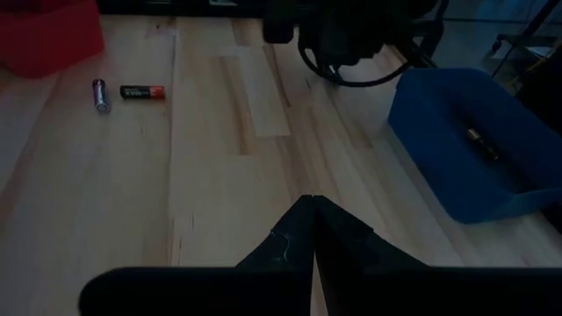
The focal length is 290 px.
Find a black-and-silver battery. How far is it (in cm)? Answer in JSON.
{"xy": [98, 84], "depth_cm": 33.3}
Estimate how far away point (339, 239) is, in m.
0.070
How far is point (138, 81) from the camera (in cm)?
37.0
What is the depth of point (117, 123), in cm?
31.8
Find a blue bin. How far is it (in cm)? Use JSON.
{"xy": [450, 100], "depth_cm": 38.5}
